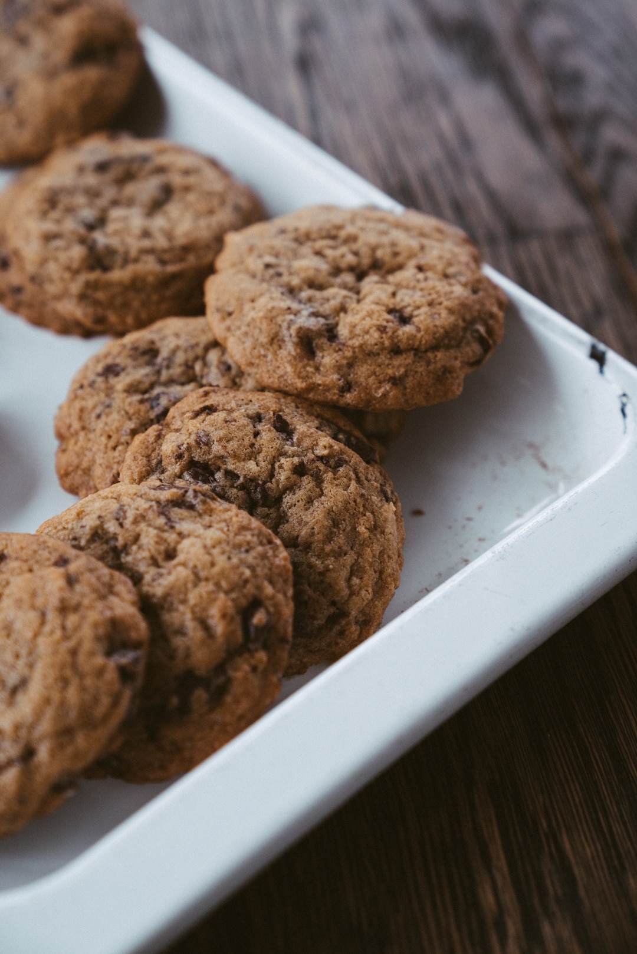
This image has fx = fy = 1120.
**What is the depth value of the chocolate chip cookie at pixel (150, 395)?
A) 26.8 cm
B) 13.3 cm**
A

**I'm wondering how far the chocolate chip cookie at pixel (150, 395) is from the spot at pixel (453, 277).
A) 7.8 cm
B) 16.7 cm**
A

**Say whether the spot at pixel (87, 223) is located less than 10 cm from the camera that shot this.
A) No
B) Yes**
A

**Straight-line distance, the spot at pixel (552, 794) to the spot at pixel (439, 314)?
A) 20.3 cm
B) 37.6 cm
C) 69.6 cm
D) 10.9 cm**
D

